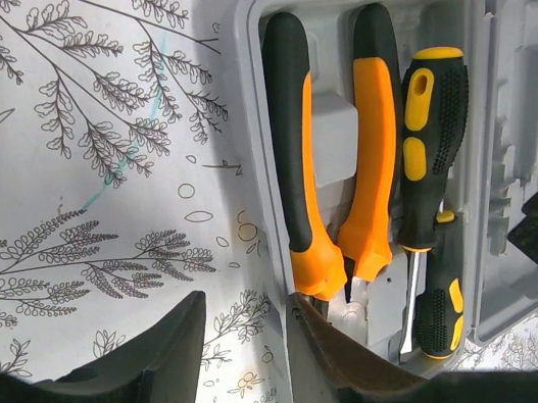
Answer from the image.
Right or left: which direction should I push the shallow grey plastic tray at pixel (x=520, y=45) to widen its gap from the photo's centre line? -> right
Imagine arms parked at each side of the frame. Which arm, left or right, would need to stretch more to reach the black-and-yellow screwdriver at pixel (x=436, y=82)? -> left
